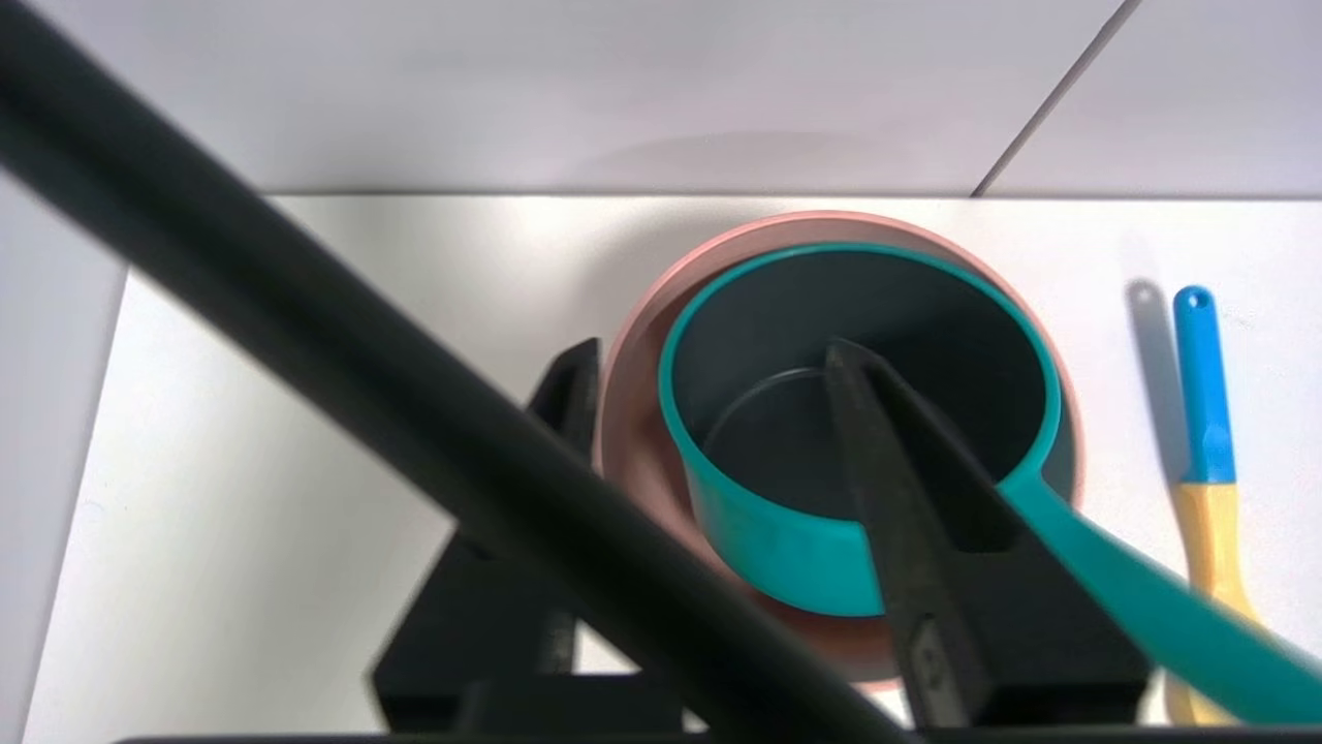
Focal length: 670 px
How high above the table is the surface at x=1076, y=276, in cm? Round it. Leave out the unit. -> 0
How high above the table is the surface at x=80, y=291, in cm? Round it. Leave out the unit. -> 2
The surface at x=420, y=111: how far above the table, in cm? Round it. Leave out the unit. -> 6
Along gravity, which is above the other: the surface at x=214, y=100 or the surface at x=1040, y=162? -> surface at x=214, y=100
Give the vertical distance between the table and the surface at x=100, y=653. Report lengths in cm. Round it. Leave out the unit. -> 0
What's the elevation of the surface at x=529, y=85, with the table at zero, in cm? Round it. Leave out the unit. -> 8
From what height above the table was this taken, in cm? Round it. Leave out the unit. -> 29
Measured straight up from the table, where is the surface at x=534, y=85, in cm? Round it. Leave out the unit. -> 8
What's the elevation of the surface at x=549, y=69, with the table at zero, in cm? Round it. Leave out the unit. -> 9
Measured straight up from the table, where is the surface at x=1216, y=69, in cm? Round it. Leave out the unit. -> 8
